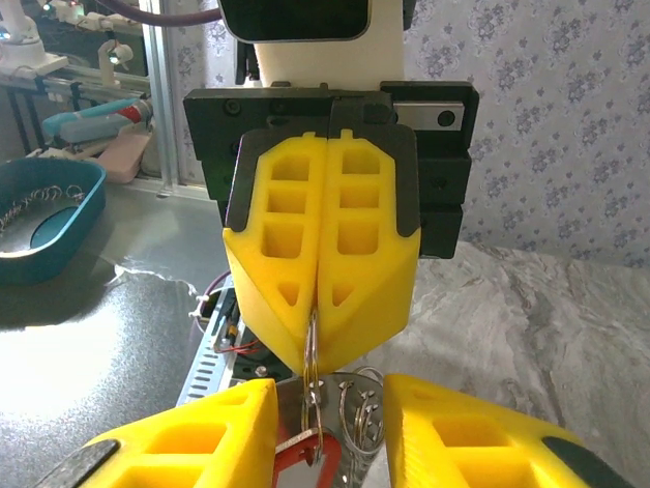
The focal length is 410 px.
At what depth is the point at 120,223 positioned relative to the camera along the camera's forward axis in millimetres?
666

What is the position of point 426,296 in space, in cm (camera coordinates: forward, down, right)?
(63.0, 8.2, 15.9)

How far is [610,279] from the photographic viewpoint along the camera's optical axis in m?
0.730

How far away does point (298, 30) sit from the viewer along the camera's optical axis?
12.1 centimetres

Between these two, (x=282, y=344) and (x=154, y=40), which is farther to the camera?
(x=154, y=40)

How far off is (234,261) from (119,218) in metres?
0.659

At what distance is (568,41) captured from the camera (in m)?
0.596

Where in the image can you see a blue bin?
(85, 206)

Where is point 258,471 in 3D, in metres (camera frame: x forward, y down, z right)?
(0.072, 0.041, -0.012)

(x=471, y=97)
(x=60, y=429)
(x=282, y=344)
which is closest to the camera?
(x=282, y=344)

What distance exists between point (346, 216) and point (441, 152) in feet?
0.216

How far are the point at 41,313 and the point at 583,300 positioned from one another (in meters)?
0.811

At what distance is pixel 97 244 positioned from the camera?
0.621 m

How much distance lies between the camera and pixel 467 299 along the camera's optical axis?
2.087ft

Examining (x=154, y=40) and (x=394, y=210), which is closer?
(x=394, y=210)

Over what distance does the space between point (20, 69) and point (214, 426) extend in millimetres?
1312

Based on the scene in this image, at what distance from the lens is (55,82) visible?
104.9cm

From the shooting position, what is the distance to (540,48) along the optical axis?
23.75 inches
